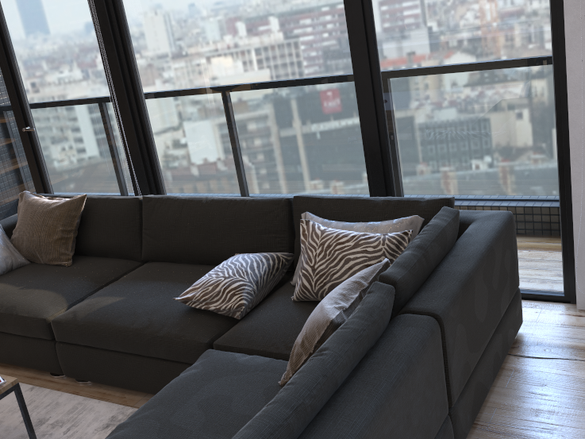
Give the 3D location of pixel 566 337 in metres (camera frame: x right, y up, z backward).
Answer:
(1.20, -0.52, -3.09)

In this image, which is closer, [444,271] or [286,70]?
[444,271]

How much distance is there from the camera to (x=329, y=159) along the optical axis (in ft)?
12.4

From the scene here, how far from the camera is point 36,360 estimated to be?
351 cm

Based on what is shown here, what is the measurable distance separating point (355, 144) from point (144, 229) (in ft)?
4.01

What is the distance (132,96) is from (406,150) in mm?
1764

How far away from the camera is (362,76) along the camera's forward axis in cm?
348

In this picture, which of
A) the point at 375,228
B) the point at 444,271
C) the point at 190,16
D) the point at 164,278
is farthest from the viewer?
the point at 190,16

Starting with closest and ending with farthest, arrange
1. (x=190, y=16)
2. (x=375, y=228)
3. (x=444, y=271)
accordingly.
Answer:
(x=444, y=271), (x=375, y=228), (x=190, y=16)

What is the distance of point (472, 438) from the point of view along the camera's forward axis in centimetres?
255

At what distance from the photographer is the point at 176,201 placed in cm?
373

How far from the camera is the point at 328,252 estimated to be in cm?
287

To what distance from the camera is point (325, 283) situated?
112 inches

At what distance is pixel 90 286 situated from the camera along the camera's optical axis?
364cm

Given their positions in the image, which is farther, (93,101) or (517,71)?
(93,101)

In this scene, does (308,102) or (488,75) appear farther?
(308,102)

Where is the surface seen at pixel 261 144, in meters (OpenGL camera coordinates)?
(-0.18, 0.43, -3.97)

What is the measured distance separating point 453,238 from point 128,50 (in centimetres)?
241

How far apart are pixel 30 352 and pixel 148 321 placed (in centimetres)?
82

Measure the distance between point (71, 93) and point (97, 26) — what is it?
24.8 inches

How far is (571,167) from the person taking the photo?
3.09 metres

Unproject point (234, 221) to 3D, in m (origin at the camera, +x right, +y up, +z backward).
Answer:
(-0.29, -0.01, -3.49)

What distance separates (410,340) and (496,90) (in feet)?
5.11
